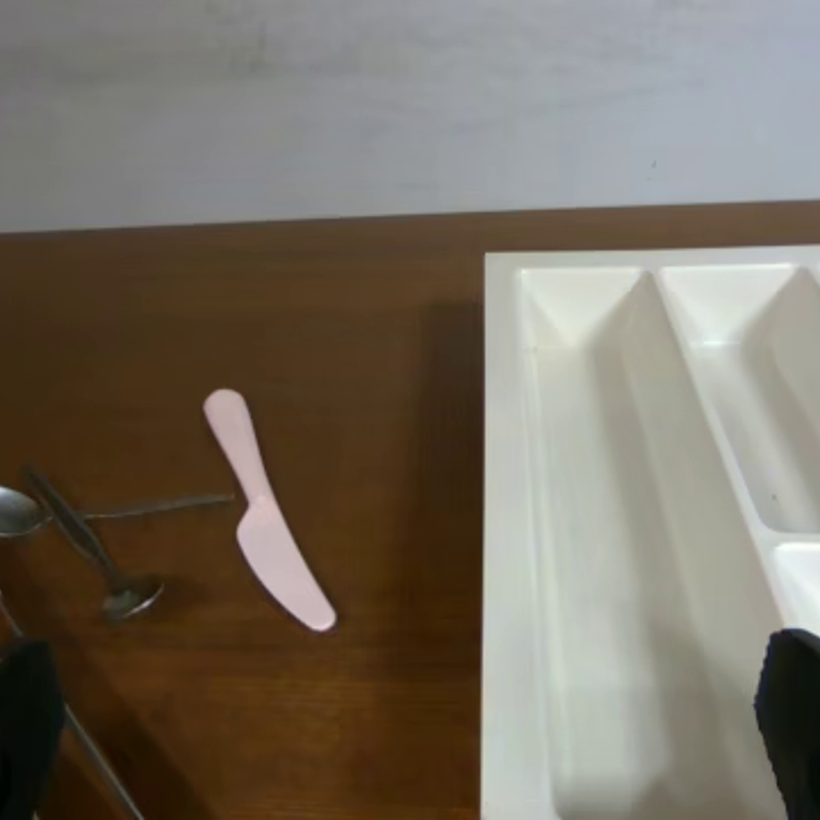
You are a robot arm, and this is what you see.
<question>How far is it, along the gripper's heading, from the fingertips to the handle @ (226, 411)? A rough figure will do.</question>
<answer>0.29 metres</answer>
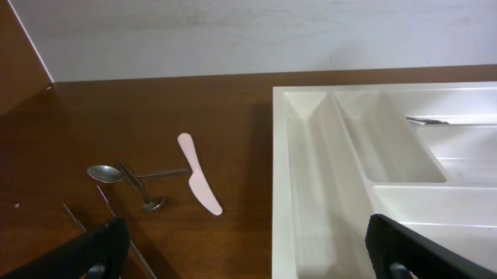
<question>How far is it, along the gripper's heading, from the fingertips to the handle @ (185, 140)? A rough figure will do.</question>
<answer>0.29 metres</answer>
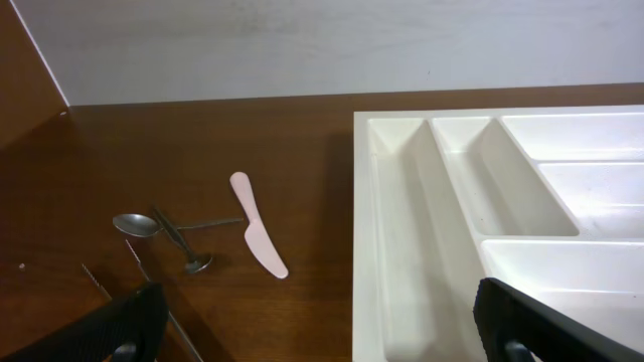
<question>How far is it, along the gripper's heading, from the fingertips to the handle @ (239, 181)? A rough figure will do.</question>
<answer>0.29 metres</answer>
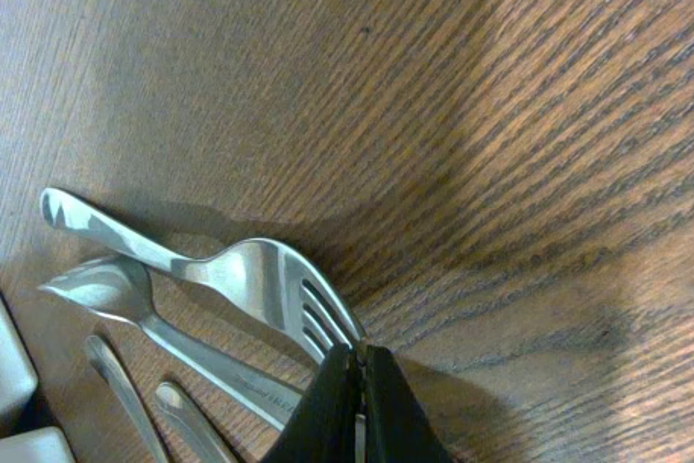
<question>How far is it, along the gripper's heading, from the fingertips to the utensil @ (107, 286)? A rough figure will do.</question>
<answer>0.07 metres</answer>
